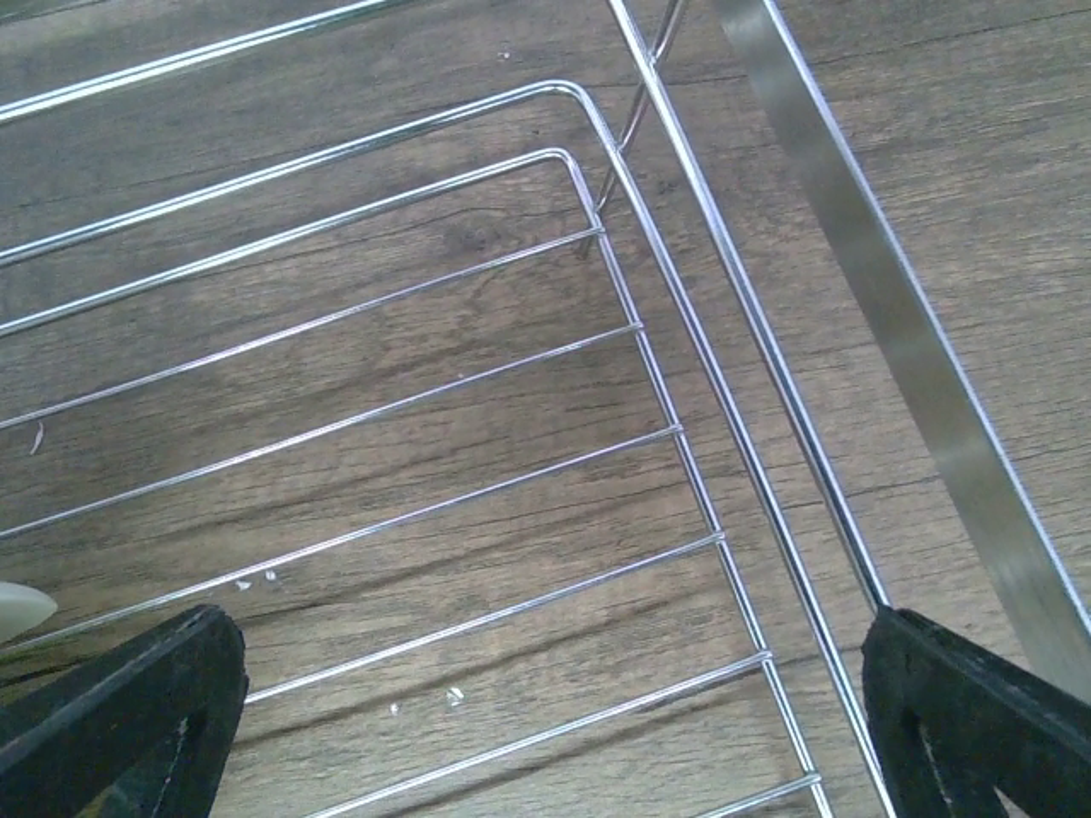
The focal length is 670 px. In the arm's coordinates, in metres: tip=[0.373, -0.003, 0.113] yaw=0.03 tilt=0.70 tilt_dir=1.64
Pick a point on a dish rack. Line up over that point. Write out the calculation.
Dish rack: pixel (86, 626)
Spot straight below the gripper: (561, 619)
Offset right in the picture ~ -0.139 m
Offset up in the picture ~ -0.004 m
Picture right, in the arm's axes = (cos(yaw), sin(yaw)) = (cos(0.03), sin(0.03)) = (1.000, 0.030)
Picture up, in the arm's axes = (-sin(yaw), cos(yaw)) = (-0.030, 1.000)
Move = offset right * picture right + offset up * picture up = -0.139 * (1.000, 0.030) + (-0.004) * (-0.030, 1.000) = (-0.139, -0.008) m
New position = tip + move = (0.373, -0.003) + (-0.139, -0.008) = (0.234, -0.011) m
Length of the move = sqrt((-0.139)**2 + (-0.008)**2) = 0.139 m
Lined up already (within 0.02 m)? 0.139 >= 0.02, so no
